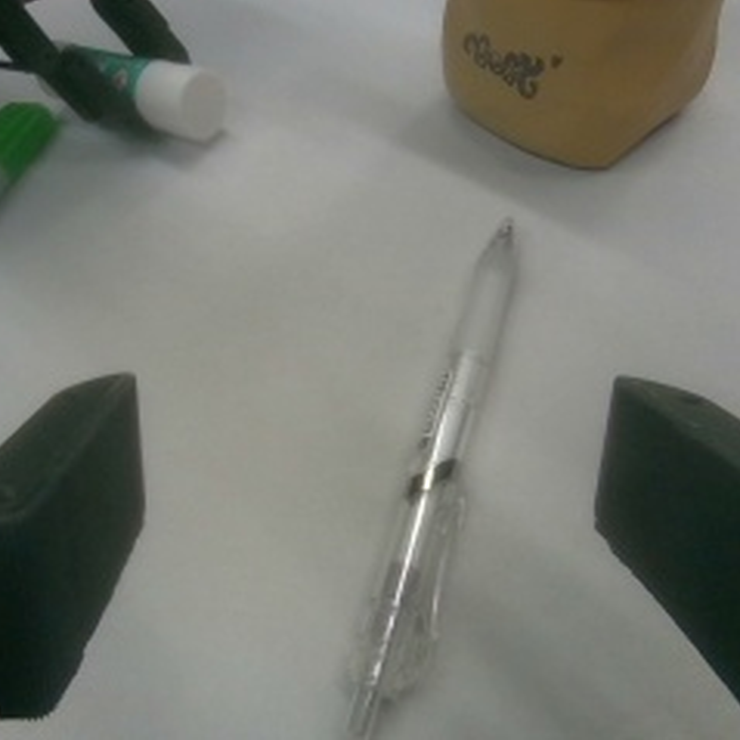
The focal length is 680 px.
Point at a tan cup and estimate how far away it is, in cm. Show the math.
Position in the image: (577, 69)
Edge pixels: (447, 82), (704, 82)
Size in the image = 704 - 447 = 257 px
Real size ≈ 7.9 cm
Distance from the camera = focal length · real size / size in the image = 680 · 7.9 / 257 = 20.9 cm
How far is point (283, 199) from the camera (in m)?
0.24
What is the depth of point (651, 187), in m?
0.21
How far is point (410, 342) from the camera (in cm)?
19.5
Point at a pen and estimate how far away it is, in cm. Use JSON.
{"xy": [397, 639], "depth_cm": 14.3}
